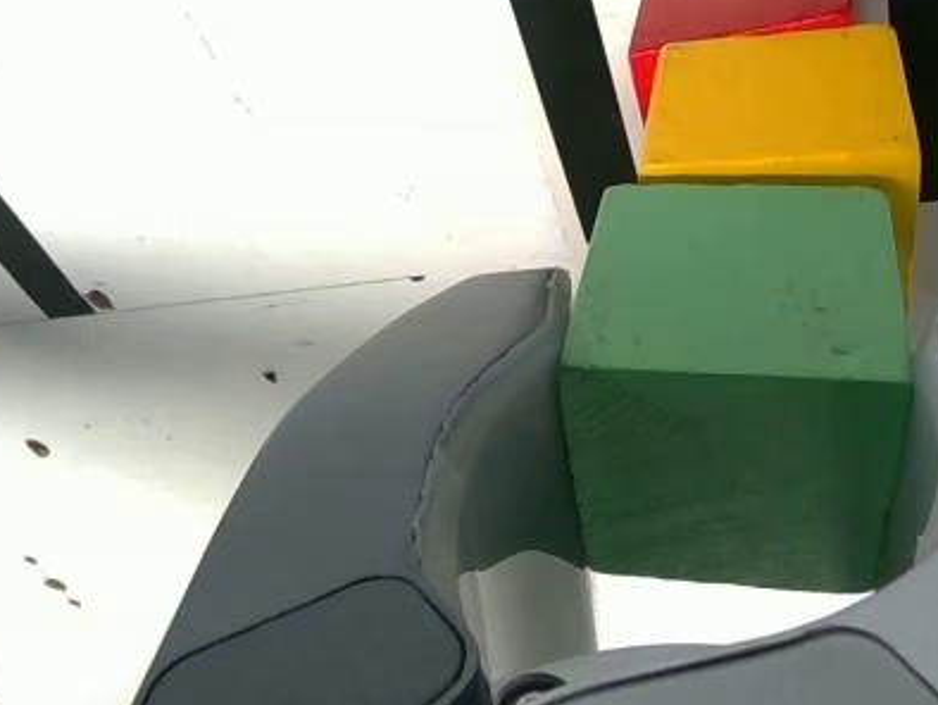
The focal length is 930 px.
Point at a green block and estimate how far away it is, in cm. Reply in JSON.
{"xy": [734, 382], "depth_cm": 10.1}
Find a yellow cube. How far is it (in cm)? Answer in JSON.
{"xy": [808, 103], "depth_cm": 14.1}
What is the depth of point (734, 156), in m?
0.136
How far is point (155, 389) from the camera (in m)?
0.326
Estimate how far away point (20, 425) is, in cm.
35.6
